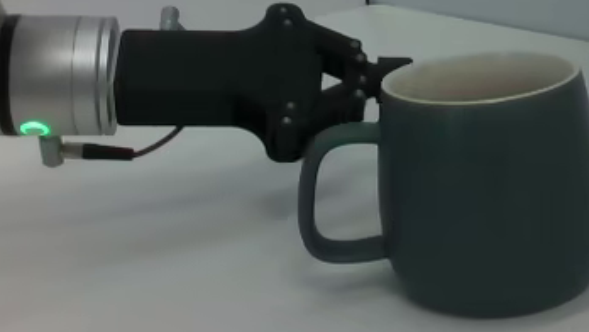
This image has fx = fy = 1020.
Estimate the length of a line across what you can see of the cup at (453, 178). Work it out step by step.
Real size ~ 11.4 cm
Opposite edges: (453, 56), (453, 315)
Size in the image = 315 - 56 = 259 px
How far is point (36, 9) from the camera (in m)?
0.90
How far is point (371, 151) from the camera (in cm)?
61.5
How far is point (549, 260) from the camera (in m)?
0.40
